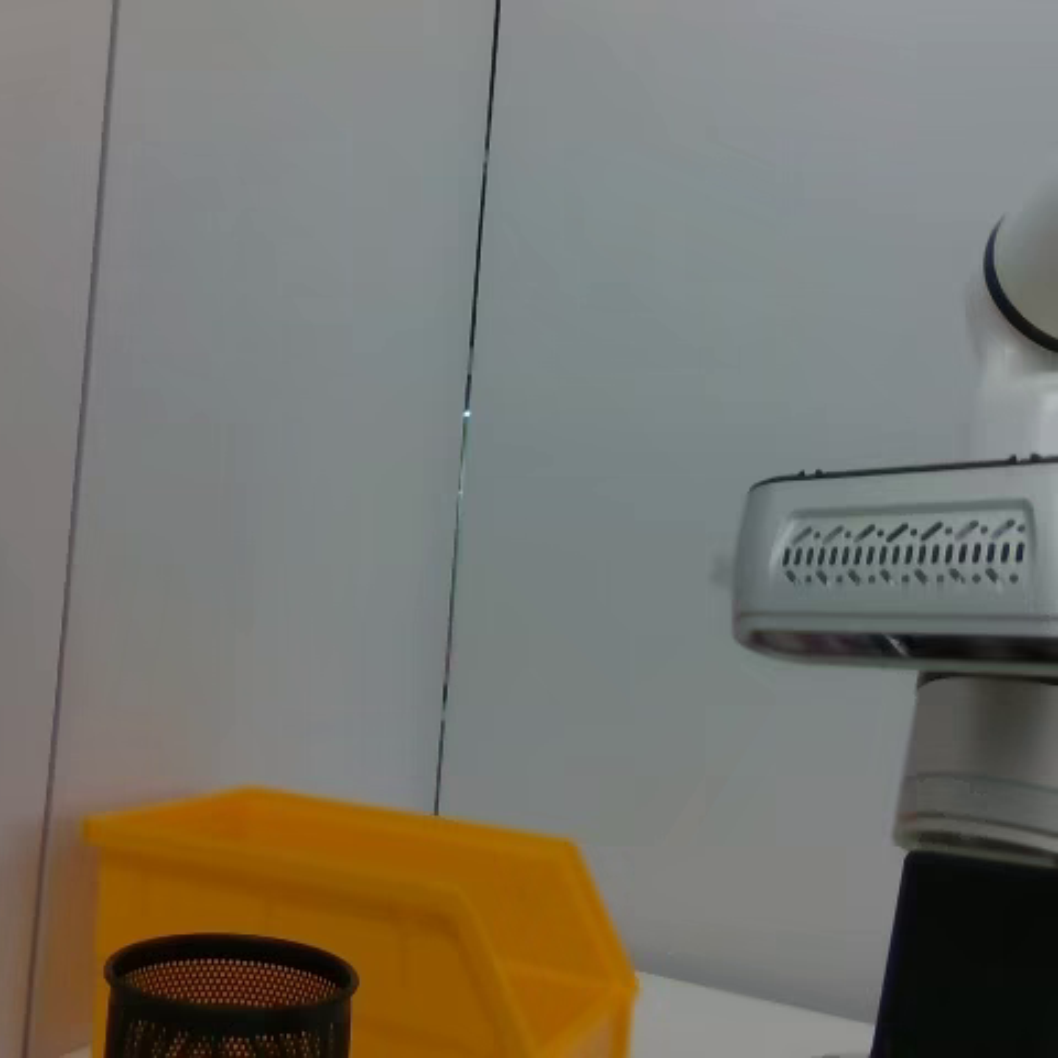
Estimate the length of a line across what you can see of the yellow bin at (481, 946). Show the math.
Actual span ~ 23.3 cm
Opposite edges: (98, 923), (609, 923)
Span in pixels = 609 - 98 = 511 px
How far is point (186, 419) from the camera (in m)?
0.71
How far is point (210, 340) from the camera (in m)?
0.72
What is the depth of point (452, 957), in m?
0.52
